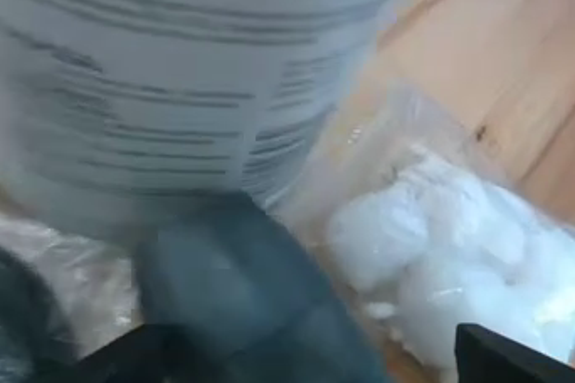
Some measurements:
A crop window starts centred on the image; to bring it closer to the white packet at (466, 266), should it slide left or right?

right

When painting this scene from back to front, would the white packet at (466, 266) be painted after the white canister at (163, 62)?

no

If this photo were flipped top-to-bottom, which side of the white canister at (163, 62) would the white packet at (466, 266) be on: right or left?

right

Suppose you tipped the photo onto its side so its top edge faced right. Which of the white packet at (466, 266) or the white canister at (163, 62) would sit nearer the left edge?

the white packet

